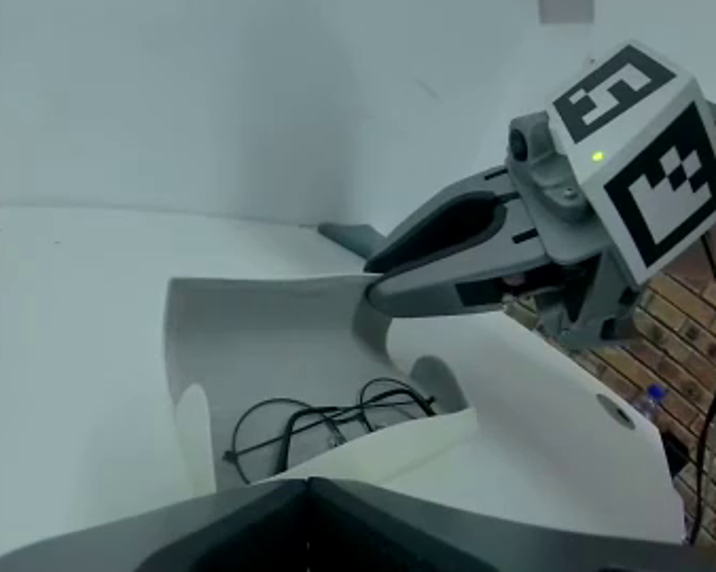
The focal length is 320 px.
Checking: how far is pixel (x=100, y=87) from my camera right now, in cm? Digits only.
25.1
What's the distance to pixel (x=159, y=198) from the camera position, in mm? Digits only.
351
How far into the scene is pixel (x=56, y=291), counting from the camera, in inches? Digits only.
6.1
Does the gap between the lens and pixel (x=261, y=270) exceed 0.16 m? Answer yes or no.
Yes
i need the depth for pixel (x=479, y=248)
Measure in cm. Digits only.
16.2
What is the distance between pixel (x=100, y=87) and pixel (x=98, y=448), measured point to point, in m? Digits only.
0.362
